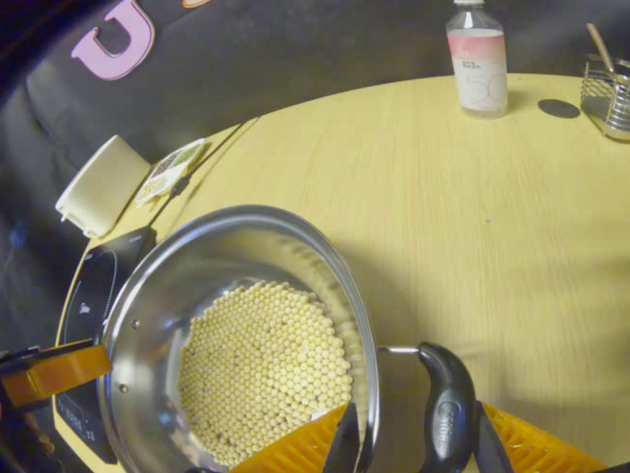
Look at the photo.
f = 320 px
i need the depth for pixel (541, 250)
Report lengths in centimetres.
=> Approximately 18.4 cm.
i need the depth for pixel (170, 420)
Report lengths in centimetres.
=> Approximately 22.9 cm.
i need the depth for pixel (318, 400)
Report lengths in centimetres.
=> Approximately 19.2 cm.
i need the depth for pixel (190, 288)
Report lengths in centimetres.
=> Approximately 28.5 cm.
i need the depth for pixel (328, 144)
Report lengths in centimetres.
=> Approximately 40.1 cm.
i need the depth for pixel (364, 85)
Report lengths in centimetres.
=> Approximately 49.6 cm.
